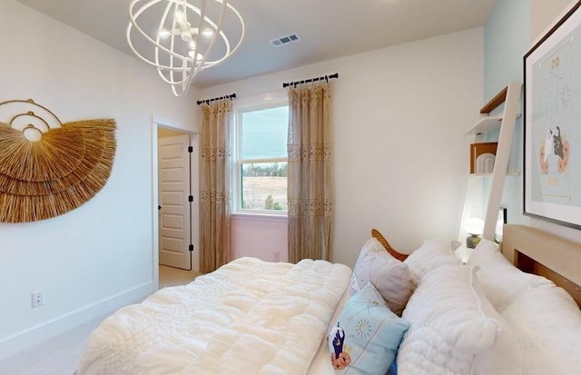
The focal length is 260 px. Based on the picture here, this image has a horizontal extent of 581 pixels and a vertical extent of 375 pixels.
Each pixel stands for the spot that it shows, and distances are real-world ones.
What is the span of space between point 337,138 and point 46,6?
2.90m

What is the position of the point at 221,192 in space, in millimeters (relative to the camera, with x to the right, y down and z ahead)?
(-983, 64, 3631)

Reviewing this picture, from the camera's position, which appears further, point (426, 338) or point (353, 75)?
point (353, 75)

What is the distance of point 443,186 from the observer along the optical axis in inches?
102

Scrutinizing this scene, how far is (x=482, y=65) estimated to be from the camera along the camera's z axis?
2.42m

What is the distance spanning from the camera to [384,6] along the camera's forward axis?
217 centimetres

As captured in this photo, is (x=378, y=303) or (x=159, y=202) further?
(x=159, y=202)

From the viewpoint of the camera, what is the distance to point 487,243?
4.81ft

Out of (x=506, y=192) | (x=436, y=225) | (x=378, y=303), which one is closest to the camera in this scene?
(x=378, y=303)

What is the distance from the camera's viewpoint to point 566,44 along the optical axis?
104 cm

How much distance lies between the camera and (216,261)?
3.67m

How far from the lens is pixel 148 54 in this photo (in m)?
2.93

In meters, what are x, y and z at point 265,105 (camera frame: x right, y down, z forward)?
(-0.35, -1.13, 3.55)

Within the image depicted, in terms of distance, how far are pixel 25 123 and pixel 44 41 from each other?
77 centimetres

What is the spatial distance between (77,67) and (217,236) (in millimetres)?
2421

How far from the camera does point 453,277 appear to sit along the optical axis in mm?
1008

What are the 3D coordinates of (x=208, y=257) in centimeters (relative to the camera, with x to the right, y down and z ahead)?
(-119, 101, 372)

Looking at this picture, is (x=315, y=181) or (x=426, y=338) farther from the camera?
(x=315, y=181)

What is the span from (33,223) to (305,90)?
2954mm

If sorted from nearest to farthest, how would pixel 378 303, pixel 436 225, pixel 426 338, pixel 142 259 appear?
1. pixel 426 338
2. pixel 378 303
3. pixel 436 225
4. pixel 142 259

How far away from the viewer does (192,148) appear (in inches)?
154

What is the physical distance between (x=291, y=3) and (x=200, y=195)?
2.74m

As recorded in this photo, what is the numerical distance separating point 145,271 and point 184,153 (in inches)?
68.4
